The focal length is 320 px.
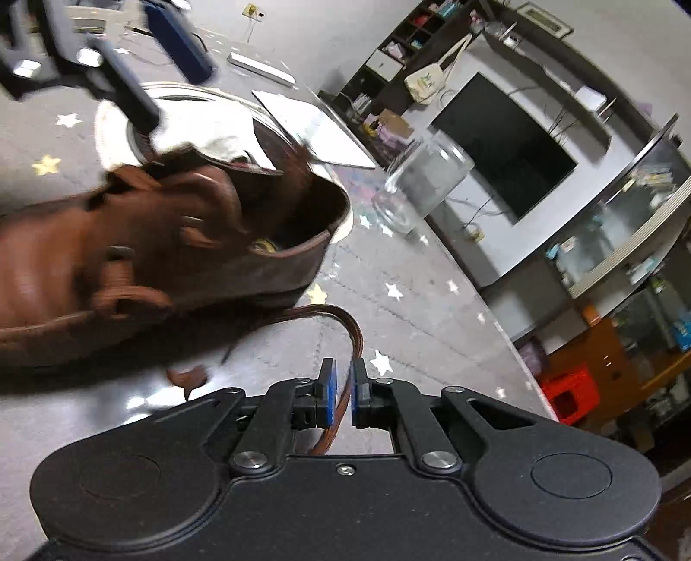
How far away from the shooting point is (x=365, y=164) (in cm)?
47.6

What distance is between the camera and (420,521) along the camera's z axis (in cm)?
4.0

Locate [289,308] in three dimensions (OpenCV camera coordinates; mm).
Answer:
(-36, 14, 207)

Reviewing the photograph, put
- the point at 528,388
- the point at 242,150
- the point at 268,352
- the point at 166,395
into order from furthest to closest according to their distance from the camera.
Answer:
1. the point at 528,388
2. the point at 242,150
3. the point at 268,352
4. the point at 166,395

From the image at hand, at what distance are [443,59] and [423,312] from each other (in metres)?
2.553

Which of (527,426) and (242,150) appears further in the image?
(242,150)

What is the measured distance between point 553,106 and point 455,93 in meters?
0.760

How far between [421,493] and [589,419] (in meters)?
2.592

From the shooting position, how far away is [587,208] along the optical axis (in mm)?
1506

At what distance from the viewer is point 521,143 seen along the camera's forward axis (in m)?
1.873

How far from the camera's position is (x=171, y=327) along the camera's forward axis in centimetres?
14.5

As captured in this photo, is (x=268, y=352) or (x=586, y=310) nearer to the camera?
(x=268, y=352)

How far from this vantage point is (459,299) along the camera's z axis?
407 millimetres

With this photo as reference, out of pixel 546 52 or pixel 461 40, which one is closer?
pixel 546 52

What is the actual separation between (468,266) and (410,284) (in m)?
1.548

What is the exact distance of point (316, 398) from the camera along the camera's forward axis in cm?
9.9

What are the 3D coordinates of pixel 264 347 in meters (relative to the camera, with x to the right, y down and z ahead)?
(-0.046, 0.033, 0.176)

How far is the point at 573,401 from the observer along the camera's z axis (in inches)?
66.30

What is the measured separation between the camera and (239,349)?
165 millimetres

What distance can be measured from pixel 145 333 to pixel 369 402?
11.0cm

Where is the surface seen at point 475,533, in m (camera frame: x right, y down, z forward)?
(0.020, 0.038, 0.036)

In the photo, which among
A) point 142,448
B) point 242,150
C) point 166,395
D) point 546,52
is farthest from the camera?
point 546,52

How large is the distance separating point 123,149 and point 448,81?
2.610 meters
